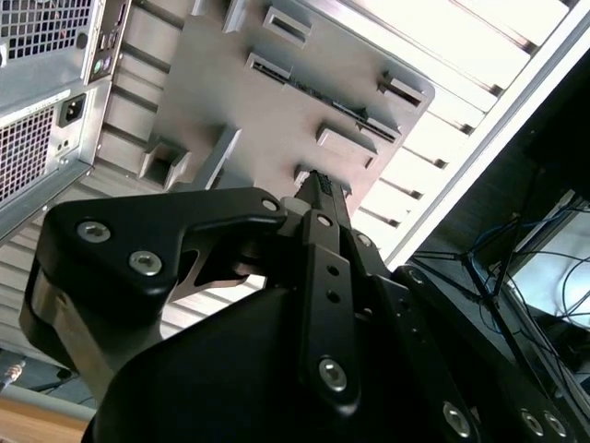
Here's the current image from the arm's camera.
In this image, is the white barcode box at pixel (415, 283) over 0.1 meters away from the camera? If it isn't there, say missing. missing
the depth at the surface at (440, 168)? 0.364 meters
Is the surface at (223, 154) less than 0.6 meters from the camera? Yep
